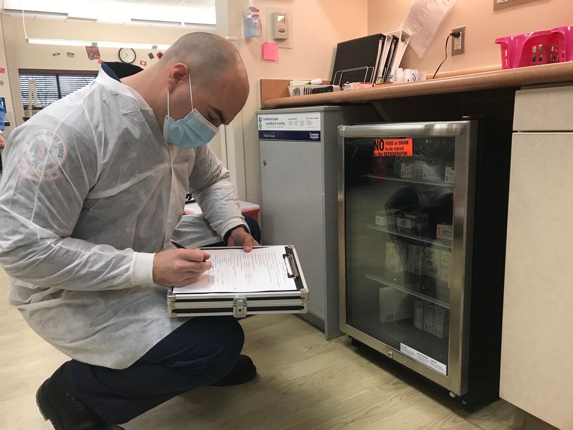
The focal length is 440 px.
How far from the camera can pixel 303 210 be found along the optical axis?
179cm

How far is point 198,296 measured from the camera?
1.01 metres

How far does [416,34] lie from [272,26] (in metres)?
0.67

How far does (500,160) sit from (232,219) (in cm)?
81

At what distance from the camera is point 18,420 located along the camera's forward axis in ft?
4.18

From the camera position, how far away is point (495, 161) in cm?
117

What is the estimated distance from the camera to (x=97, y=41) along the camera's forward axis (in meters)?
7.20

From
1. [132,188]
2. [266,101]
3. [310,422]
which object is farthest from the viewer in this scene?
[266,101]

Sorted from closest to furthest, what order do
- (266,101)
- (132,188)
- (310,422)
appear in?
(132,188), (310,422), (266,101)

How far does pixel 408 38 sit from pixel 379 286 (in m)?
1.20

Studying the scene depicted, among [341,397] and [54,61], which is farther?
[54,61]

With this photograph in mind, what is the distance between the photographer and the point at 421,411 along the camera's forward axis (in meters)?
1.30

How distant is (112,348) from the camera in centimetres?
102

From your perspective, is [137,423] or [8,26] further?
[8,26]

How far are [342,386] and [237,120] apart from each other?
124cm

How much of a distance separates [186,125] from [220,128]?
1112 millimetres

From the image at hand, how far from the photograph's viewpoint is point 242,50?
2.01 meters

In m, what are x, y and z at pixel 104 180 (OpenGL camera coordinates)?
(-0.42, 0.08, -1.01)

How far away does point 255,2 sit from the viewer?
1999 mm

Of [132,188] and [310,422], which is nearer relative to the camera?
[132,188]

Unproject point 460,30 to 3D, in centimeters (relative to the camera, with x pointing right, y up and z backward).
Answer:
(74, 78, -186)

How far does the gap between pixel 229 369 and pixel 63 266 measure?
477 millimetres

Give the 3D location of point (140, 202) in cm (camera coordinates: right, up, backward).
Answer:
(-36, 3, -108)
